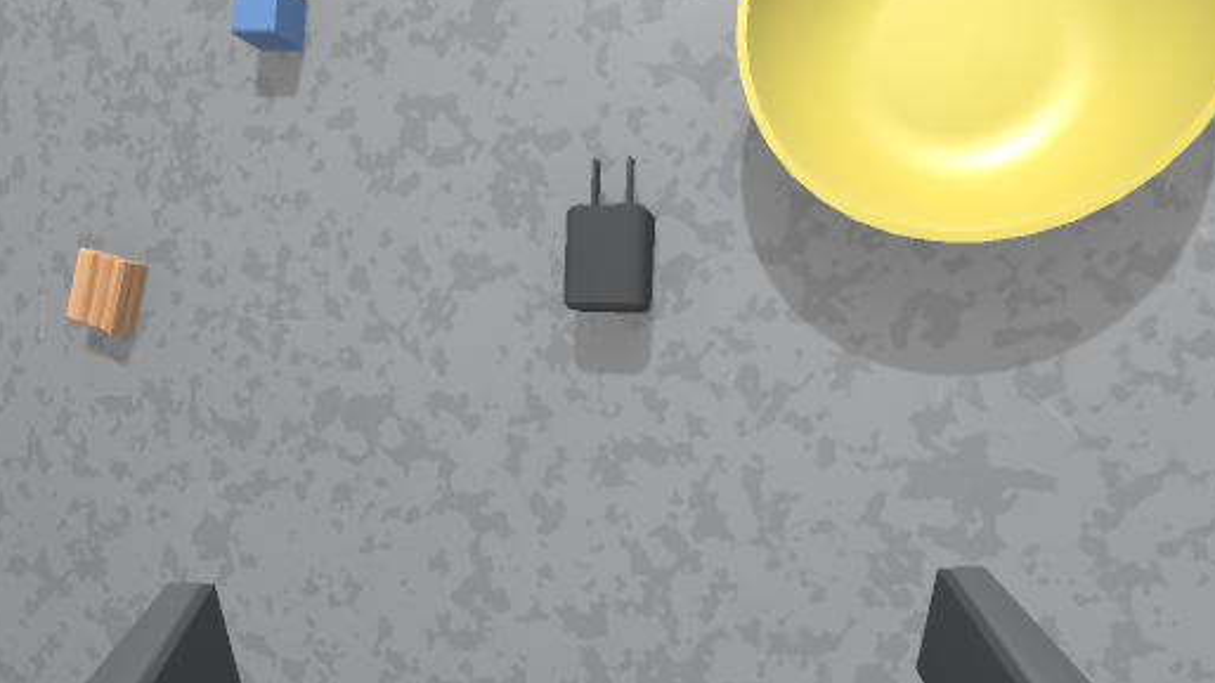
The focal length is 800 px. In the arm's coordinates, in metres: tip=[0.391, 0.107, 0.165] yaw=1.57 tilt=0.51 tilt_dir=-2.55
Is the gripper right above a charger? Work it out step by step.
Charger: at (608, 251)
Where the gripper would land: (725, 471)
Error right in the picture: about -0.035 m
Error up in the picture: about 0.078 m
Picture right, in the arm's axes = (cos(yaw), sin(yaw)) = (cos(1.57), sin(1.57)) = (0.001, 1.000)
Picture up, in the arm's axes = (-sin(yaw), cos(yaw)) = (-1.000, 0.001)
Move = error right * picture right + error up * picture up = -0.035 * (0.001, 1.000) + 0.078 * (-1.000, 0.001) = (-0.078, -0.035) m
Goal = tip + move = (0.391, 0.107) + (-0.078, -0.035) = (0.313, 0.072) m
Length of the move = sqrt((-0.078)^2 + (-0.035)^2) = 0.085 m
Lined up (within 0.02 m)? 0.085 >= 0.02, so no
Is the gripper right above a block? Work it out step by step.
Block: at (268, 15)
Where the gripper would land: (725, 471)
Error right in the picture: about -0.173 m
Error up in the picture: about 0.181 m
Picture right, in the arm's axes = (cos(yaw), sin(yaw)) = (cos(1.57), sin(1.57)) = (0.001, 1.000)
Picture up, in the arm's axes = (-sin(yaw), cos(yaw)) = (-1.000, 0.001)
Move = error right * picture right + error up * picture up = -0.173 * (0.001, 1.000) + 0.181 * (-1.000, 0.001) = (-0.181, -0.173) m
Goal = tip + move = (0.391, 0.107) + (-0.181, -0.173) = (0.210, -0.066) m
Length of the move = sqrt((-0.181)^2 + (-0.173)^2) = 0.250 m
Lined up (within 0.02 m)? 0.250 >= 0.02, so no
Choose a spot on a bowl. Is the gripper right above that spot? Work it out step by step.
Bowl: at (998, 20)
Where the gripper would land: (725, 471)
Error right in the picture: about 0.089 m
Error up in the picture: about 0.145 m
Picture right, in the arm's axes = (cos(yaw), sin(yaw)) = (cos(1.57), sin(1.57)) = (0.001, 1.000)
Picture up, in the arm's axes = (-sin(yaw), cos(yaw)) = (-1.000, 0.001)
Move = error right * picture right + error up * picture up = 0.089 * (0.001, 1.000) + 0.145 * (-1.000, 0.001) = (-0.145, 0.089) m
Goal = tip + move = (0.391, 0.107) + (-0.145, 0.089) = (0.246, 0.196) m
Length of the move = sqrt((-0.145)^2 + 0.089^2) = 0.170 m
Lined up (within 0.02 m)? 0.170 >= 0.02, so no
